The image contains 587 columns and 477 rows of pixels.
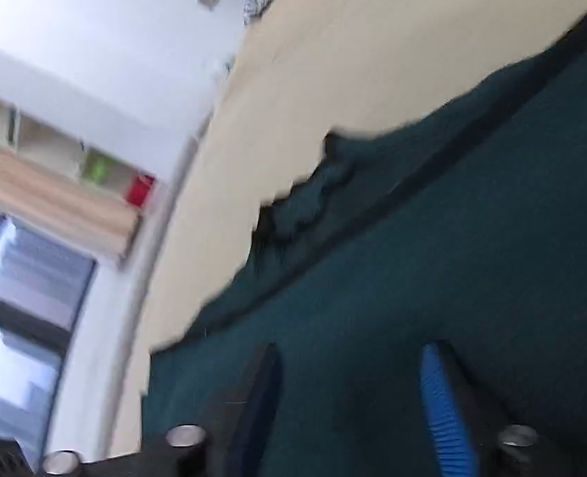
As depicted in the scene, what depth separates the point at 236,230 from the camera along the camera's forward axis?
408 millimetres

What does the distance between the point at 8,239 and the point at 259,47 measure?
7.336ft

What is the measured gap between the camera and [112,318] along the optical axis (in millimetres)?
2306

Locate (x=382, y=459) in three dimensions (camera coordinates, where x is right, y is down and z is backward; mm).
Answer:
(27, 71, -125)

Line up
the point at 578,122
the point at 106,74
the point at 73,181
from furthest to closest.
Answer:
the point at 73,181 → the point at 106,74 → the point at 578,122

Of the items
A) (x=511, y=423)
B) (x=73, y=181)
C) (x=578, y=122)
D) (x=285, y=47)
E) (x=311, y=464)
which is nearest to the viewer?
(x=511, y=423)

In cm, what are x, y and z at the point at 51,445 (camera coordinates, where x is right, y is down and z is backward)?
(-132.8, 106.6, -188.6)

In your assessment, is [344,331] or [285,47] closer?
[344,331]

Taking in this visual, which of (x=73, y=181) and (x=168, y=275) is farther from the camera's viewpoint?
(x=73, y=181)

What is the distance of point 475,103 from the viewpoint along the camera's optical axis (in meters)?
0.15

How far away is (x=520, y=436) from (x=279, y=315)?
0.522ft

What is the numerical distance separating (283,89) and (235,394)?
461mm

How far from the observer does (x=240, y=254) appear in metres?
0.37

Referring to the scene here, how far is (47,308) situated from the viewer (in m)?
2.28

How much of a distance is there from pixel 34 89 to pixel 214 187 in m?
1.85

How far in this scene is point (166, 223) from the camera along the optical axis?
1695 mm

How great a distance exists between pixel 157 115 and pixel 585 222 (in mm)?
2084

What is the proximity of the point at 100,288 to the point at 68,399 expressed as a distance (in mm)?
686

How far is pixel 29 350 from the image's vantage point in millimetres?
2136

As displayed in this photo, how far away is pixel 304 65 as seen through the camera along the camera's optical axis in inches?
18.52

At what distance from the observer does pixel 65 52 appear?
1.79 metres

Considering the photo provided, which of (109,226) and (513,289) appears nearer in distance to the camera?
(513,289)

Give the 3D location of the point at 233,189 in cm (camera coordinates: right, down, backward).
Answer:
(-6.8, -5.4, -48.6)
